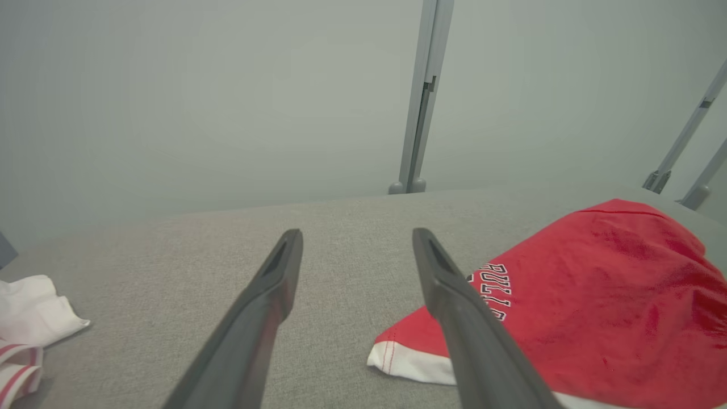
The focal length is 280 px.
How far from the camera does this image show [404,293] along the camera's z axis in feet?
0.871

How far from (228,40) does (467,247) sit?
21.29 inches

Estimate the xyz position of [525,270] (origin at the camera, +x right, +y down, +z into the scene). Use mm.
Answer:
(140, 47, 241)

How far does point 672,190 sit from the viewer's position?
1.010 meters

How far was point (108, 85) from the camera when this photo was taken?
1.578ft

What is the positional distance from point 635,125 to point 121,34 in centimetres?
133.8

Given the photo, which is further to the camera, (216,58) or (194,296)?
(216,58)

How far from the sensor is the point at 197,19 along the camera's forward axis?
0.465 metres

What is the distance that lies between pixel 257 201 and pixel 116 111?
12.48 inches

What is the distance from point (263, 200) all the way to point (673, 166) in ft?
4.706

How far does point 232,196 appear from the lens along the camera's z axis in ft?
2.175

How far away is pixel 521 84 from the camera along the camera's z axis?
2.275 ft

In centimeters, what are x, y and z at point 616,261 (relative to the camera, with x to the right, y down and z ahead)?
(20.1, 3.7, 21.6)

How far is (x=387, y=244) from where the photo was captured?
32.9 centimetres

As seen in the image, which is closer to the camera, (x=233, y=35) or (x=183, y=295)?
(x=183, y=295)

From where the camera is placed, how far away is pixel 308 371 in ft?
0.662

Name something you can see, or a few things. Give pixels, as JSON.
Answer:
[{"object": "grey metal posts", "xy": [684, 136]}]

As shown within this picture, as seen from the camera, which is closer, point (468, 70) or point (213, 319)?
point (213, 319)
